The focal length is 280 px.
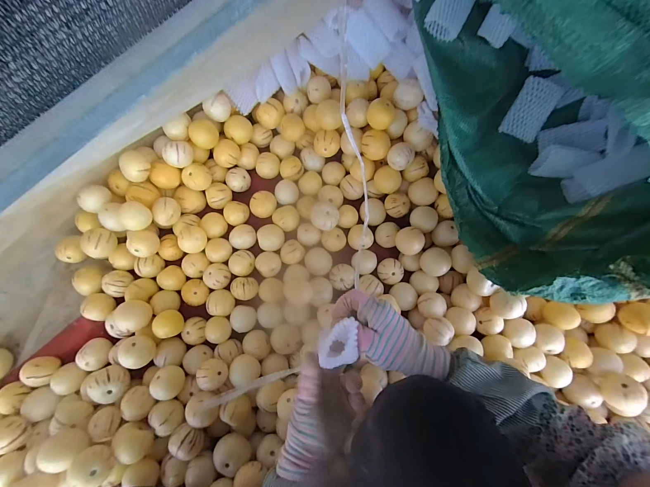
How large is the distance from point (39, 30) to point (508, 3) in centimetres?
38.9

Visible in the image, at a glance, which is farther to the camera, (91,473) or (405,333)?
(91,473)

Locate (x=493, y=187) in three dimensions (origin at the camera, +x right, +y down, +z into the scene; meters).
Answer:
(0.274, -0.090, 0.458)

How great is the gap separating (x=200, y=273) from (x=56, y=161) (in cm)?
27.5

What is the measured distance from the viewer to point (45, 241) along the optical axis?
21.27 inches

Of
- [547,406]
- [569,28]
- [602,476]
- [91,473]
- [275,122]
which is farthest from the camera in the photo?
[275,122]

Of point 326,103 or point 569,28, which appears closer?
point 569,28

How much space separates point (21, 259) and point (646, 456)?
894mm

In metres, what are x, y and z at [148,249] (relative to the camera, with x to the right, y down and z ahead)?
(-0.315, 0.010, 0.504)

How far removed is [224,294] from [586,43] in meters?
0.54

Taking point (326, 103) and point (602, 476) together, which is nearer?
point (602, 476)

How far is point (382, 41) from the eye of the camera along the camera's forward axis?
48.3 centimetres

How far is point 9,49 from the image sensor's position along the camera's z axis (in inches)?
9.07

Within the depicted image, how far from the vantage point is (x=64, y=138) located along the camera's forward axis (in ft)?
0.95

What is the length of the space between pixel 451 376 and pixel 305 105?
0.50 meters

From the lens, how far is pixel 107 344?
0.50 metres

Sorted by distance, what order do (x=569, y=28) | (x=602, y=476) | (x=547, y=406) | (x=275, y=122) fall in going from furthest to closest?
(x=275, y=122), (x=547, y=406), (x=602, y=476), (x=569, y=28)

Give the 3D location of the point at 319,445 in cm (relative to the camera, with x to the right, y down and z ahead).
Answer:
(-0.6, 21.4, 29.8)

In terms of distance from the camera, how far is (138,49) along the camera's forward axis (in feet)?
1.00

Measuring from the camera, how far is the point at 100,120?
0.30m

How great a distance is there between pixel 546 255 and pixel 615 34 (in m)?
0.34

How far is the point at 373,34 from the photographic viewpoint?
0.48 meters

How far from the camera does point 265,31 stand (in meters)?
0.38
